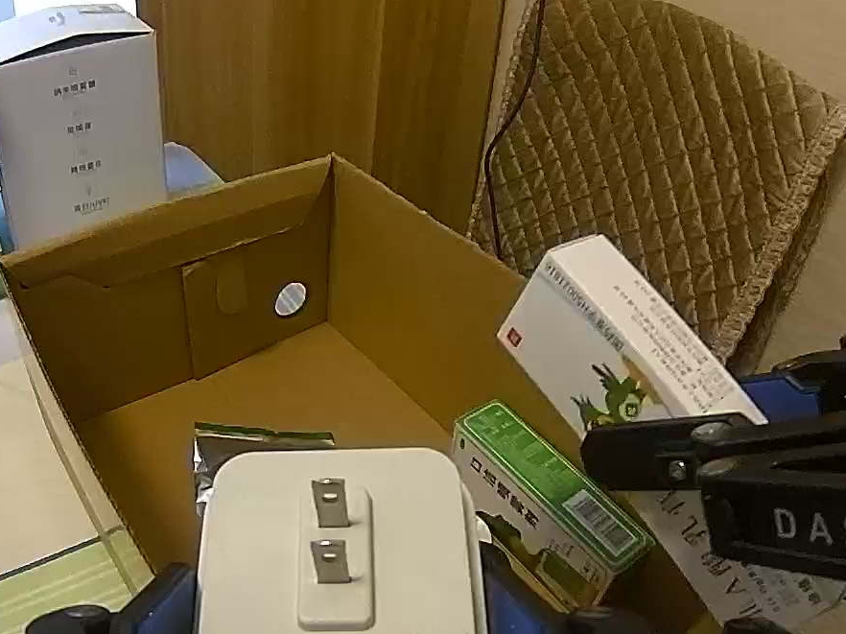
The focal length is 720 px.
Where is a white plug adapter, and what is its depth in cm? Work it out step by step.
Location: (337, 571)
Opposite edges: (197, 595), (482, 590)
Size in the image = √((482 − 197)² + (595 − 590)²) = 285 px
True size ≈ 5.6 cm
Distance = focal length × true size / size in the image = 720 × 5.6 / 285 = 14.1 cm
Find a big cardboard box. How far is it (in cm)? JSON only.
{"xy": [155, 328], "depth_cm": 41.3}
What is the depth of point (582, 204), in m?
0.780
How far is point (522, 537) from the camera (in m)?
0.349
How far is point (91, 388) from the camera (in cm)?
41.1
